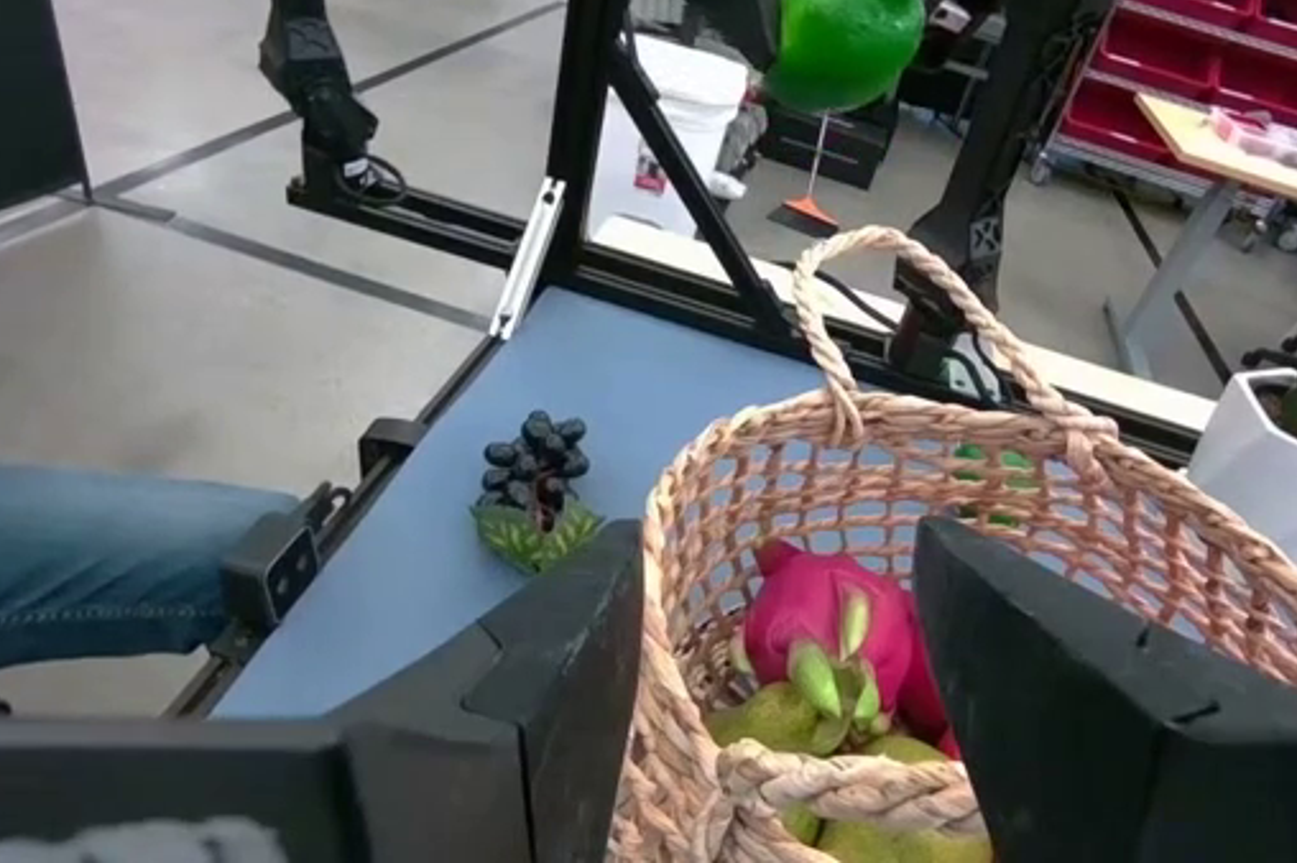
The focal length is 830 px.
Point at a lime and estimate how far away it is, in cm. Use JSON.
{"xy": [851, 6], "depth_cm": 27.5}
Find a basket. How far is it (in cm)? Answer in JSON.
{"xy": [823, 468], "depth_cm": 43.8}
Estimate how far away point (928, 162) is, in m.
3.868
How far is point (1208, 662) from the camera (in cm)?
6.7
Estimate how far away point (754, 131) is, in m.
3.070
